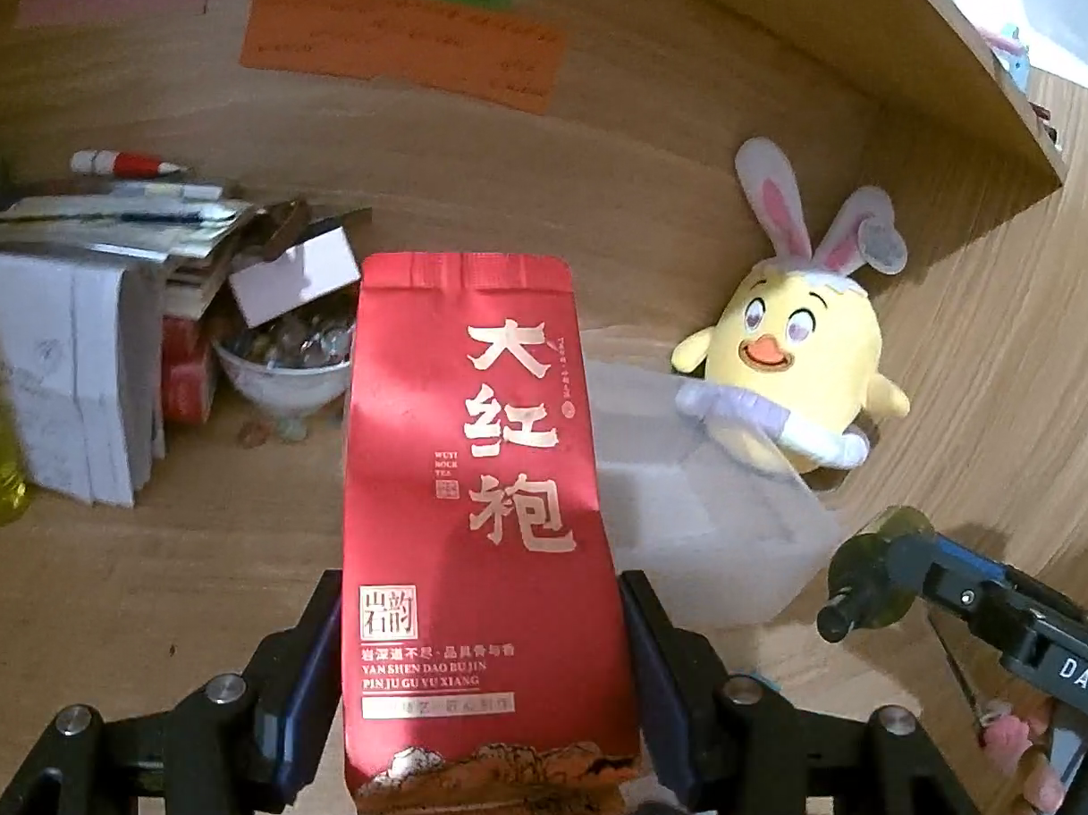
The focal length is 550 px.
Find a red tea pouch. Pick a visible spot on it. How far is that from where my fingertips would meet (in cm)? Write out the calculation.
Where the fingertips would meet: at (484, 587), depth ≈ 13.1 cm
Red tea pouch: at (488, 700), depth ≈ 8.7 cm
Forward = object depth - fingertip depth = 8.7 - 13.1 = -4.4 cm
Right of the fingertips ≈ 0.1 cm
Down from the fingertips ≈ 0.9 cm
Total distance = sqrt(forward^2 + right^2 + down^2) = sqrt((-4.4)^2 + 0.1^2 + 0.9^2) = 4.5 cm
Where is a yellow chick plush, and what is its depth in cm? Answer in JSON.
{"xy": [791, 352], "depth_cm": 36.3}
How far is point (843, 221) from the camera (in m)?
0.376
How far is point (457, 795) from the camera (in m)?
0.081
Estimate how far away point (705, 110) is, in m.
0.348
